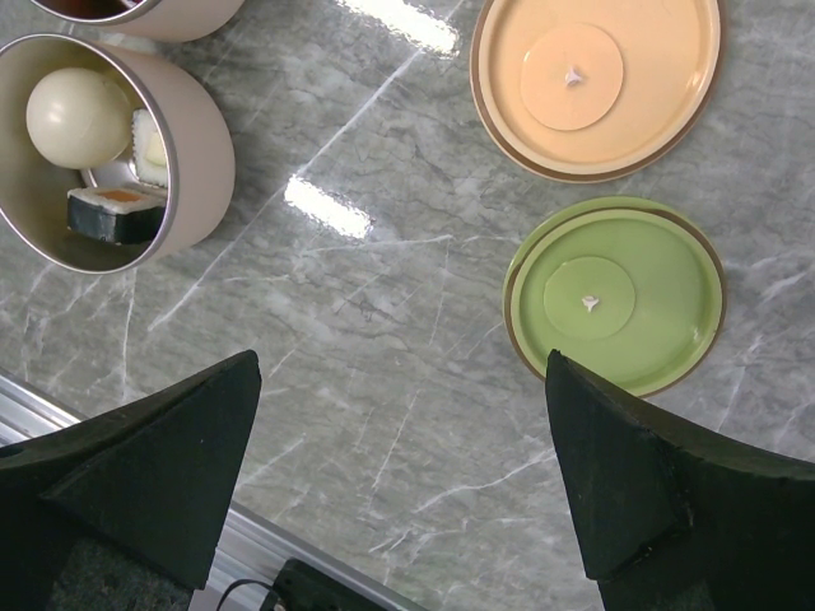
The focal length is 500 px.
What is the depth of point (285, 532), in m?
0.39
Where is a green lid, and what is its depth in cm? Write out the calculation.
Position in the image: (618, 287)
Endpoints: (510, 270), (722, 314)
Apparent span = sqrt((722 - 510)^2 + (314 - 270)^2) = 217 px
Real span ≈ 10.9 cm
Depth = focal length * real span / apparent span = 500 * 10.9 / 217 = 25.1 cm
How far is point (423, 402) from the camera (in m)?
0.32
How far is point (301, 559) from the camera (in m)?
0.39
